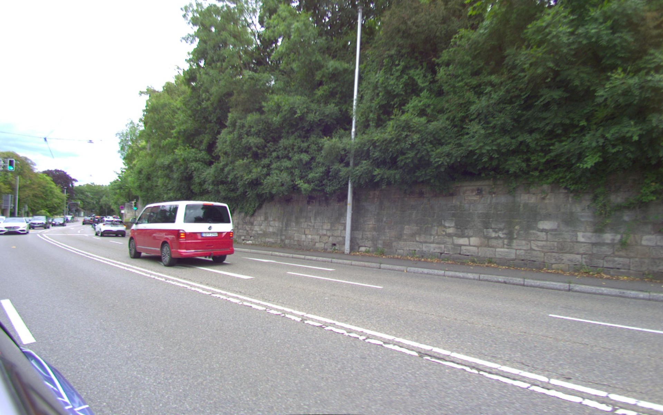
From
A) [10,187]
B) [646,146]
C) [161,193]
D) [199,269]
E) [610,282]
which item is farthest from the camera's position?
[10,187]

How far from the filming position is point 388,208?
12693 millimetres

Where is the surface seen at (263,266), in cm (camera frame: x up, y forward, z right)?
(-202, 1184, -214)

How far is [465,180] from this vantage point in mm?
10782

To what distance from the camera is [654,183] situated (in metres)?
7.79

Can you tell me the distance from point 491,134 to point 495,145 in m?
0.39

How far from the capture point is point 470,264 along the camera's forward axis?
34.2 ft

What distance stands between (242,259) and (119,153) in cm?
3358

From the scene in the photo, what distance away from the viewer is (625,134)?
7.35m

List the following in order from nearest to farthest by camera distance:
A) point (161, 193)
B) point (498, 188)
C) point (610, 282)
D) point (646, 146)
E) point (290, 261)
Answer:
point (646, 146)
point (610, 282)
point (498, 188)
point (290, 261)
point (161, 193)

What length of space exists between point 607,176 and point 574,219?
4.02 ft

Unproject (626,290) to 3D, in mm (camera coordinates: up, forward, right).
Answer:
(-1712, 7204, 6277)

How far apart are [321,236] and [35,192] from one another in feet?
256

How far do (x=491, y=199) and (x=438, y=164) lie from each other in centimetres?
187

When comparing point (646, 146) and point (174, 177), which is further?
point (174, 177)

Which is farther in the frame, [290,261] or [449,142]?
[290,261]

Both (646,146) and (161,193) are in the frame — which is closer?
(646,146)

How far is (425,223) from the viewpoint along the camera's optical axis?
1156 centimetres

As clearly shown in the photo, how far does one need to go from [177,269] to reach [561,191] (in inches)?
439

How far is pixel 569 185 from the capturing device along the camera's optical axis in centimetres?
889

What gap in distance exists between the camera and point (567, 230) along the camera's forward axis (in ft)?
29.4

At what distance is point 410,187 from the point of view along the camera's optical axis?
449 inches

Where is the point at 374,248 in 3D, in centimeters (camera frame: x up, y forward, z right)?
(-154, 1286, 181)
